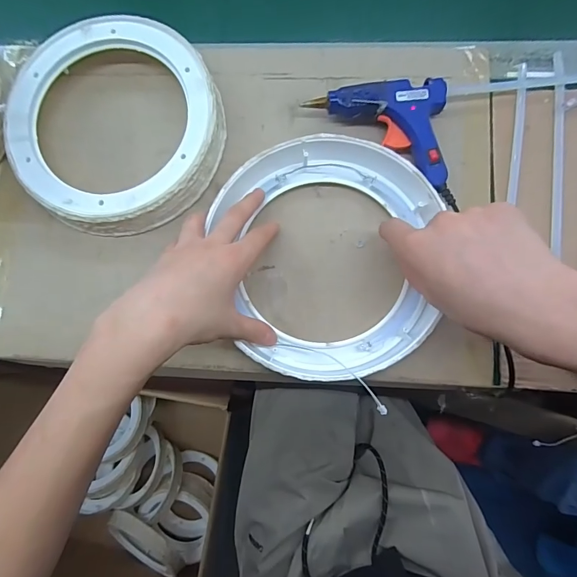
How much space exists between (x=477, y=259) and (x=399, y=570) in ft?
1.080

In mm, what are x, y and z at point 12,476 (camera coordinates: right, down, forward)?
(-180, 122, 230)

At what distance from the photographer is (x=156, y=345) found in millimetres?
235

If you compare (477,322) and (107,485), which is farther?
(107,485)

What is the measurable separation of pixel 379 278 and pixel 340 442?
197 millimetres

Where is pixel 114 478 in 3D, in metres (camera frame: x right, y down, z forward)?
(-0.431, 0.469, 0.891)

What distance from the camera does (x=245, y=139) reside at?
0.403 meters

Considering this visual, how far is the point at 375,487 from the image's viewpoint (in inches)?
16.00

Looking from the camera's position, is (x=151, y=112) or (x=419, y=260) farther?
(x=151, y=112)

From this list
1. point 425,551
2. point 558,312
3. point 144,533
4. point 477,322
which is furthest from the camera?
point 144,533

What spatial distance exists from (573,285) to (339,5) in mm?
810

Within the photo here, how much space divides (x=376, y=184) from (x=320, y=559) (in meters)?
0.384

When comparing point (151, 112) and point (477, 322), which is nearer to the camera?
point (477, 322)

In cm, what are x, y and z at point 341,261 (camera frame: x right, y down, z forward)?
(4.8, -2.4, 37.2)

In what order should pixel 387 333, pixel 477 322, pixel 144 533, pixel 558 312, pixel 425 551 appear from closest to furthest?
1. pixel 558 312
2. pixel 477 322
3. pixel 387 333
4. pixel 425 551
5. pixel 144 533

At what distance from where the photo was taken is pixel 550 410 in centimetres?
67.1

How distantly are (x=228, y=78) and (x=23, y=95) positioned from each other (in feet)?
0.659

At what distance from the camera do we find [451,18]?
826 mm

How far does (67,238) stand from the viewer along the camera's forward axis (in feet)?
1.243

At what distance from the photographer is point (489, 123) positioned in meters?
0.400

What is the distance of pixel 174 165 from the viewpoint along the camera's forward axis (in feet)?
1.179

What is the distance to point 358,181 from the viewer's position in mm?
378
